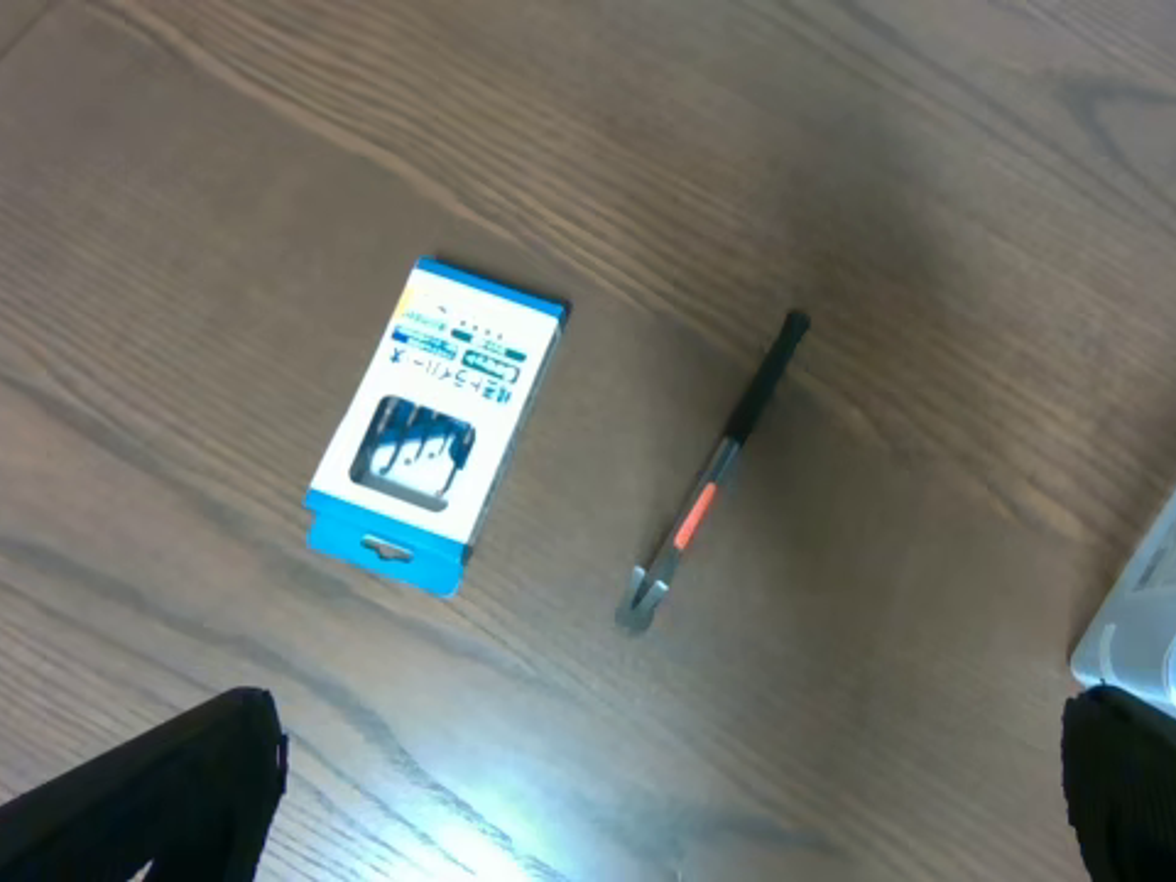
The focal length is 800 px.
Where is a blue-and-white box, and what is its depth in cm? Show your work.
Position in the image: (415, 461)
Edges: (370, 568), (487, 282)
Size in pixels = sqrt((487 - 370)**2 + (568 - 282)**2) = 309 px
Physical size ~ 14.9 cm
Distance from the camera = focal length * physical size / size in pixels = 800 * 14.9 / 309 = 38.6 cm
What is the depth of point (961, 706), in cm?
38.5
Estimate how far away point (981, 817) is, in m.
0.37
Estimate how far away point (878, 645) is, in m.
0.39
